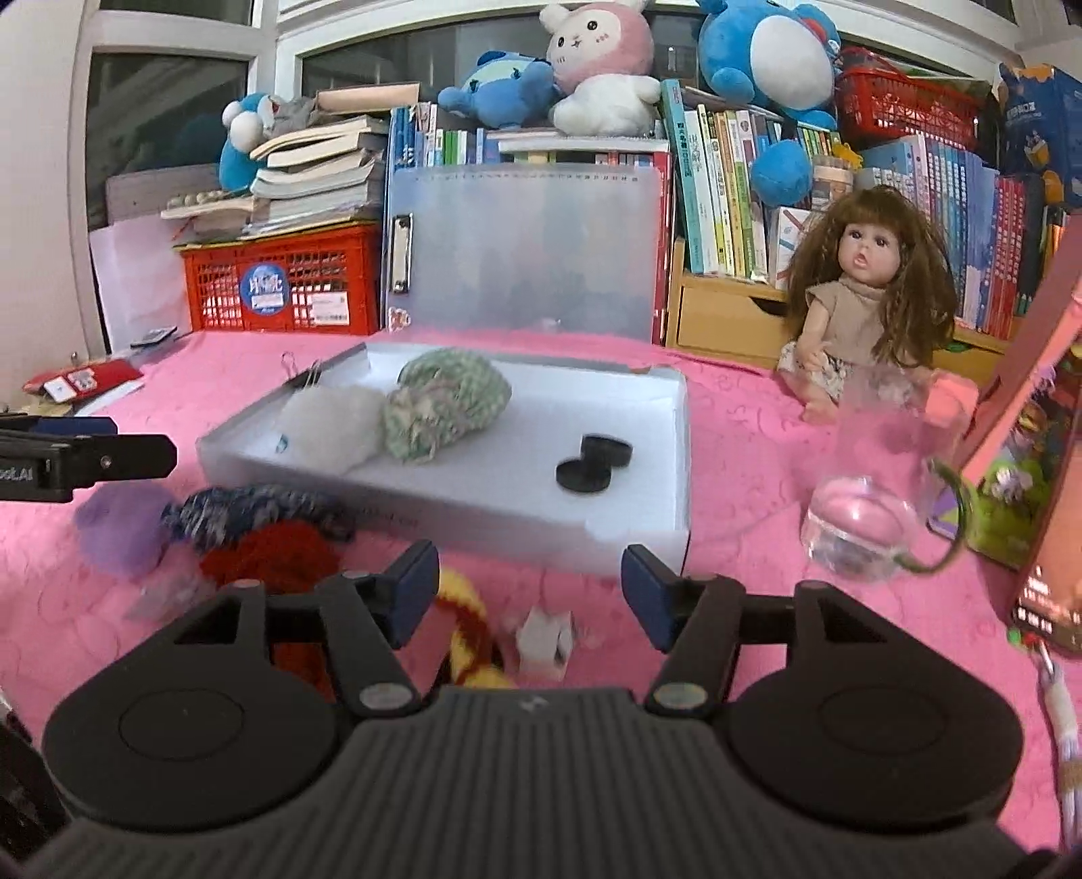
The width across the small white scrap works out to 2.2 cm.
